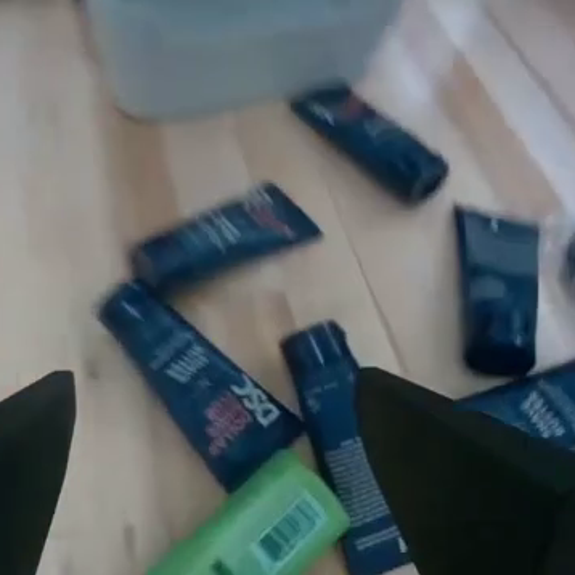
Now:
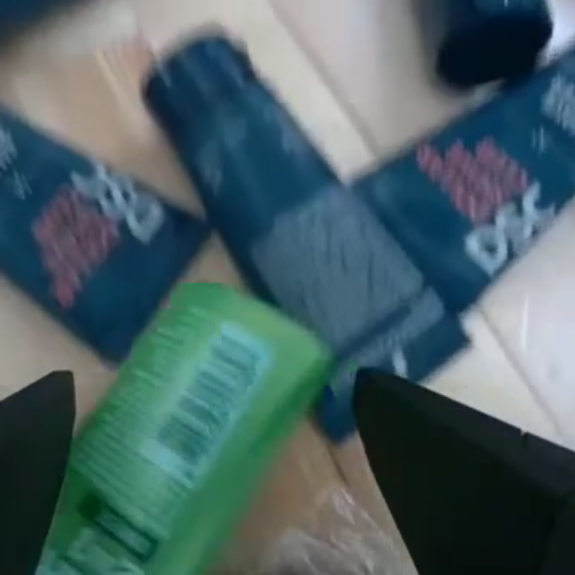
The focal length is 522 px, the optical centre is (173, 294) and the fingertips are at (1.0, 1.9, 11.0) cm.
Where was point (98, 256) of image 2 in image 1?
[237, 430]
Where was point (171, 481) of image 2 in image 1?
[262, 569]
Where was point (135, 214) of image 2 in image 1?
[263, 411]
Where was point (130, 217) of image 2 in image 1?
[260, 412]
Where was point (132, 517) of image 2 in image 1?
out of view
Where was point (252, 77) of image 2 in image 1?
[346, 354]
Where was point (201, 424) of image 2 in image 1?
[283, 543]
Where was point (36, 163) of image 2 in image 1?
[216, 373]
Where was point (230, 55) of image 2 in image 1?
[336, 336]
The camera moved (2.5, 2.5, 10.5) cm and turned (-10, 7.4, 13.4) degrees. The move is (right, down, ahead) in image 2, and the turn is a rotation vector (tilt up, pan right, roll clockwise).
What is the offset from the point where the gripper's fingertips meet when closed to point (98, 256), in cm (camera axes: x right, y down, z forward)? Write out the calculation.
Same point in image 1: (237, 430)
Lens distortion: small
Without the rotation = (237, 430) rotated by (10, -7.4, -13.4) degrees = (187, 326)
Parallax in x = 187 - 98 = 89 px
Pixels from centre = 187 - 173 = 14 px
Depth = (focal length * move right - pixels from centre * move ahead) / parallax = (522 * 2.5 - 14 * 10.5) / 89 = (1305 - 147) / 89 = 1158 / 89 = 13.0 cm
Right of the camera = (x - centre x) * depth / focal length = (98 - 173) * 13.0 / 522 = -1.9 cm
Down from the camera = (y - centre y) * depth / focal length = (256 - 294) * 13.0 / 522 = -0.9 cm
Offset = (right, down, depth) - fingertips = (-1.9, -0.9, 13.0) - (1.0, 1.9, 11.0) = (-2.9, -2.8, 2.0) cm
Between the fingers? no
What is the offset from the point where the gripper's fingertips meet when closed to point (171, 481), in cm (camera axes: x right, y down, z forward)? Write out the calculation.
Same point in image 1: (262, 569)
Lens distortion: small
Without the rotation = (262, 569) rotated by (10, -7.4, -13.4) degrees = (236, 441)
Parallax in x = 236 - 171 = 65 px
Pixels from centre = 236 - 173 = 63 px
Depth = (focal length * move right - pixels from centre * move ahead) / parallax = (522 * 2.5 - 63 * 10.5) / 65 = (1305 - 661.5) / 65 = 643.5 / 65 = 9.9 cm
Right of the camera = (x - centre x) * depth / focal length = (171 - 173) * 9.9 / 522 = 0.0 cm
Down from the camera = (y - centre y) * depth / focal length = (481 - 294) * 9.9 / 522 = 3.5 cm
Offset = (right, down, depth) - fingertips = (0.0, 3.5, 9.9) - (1.0, 1.9, 11.0) = (-1.0, 1.6, -1.1) cm
Between the fingers? maybe
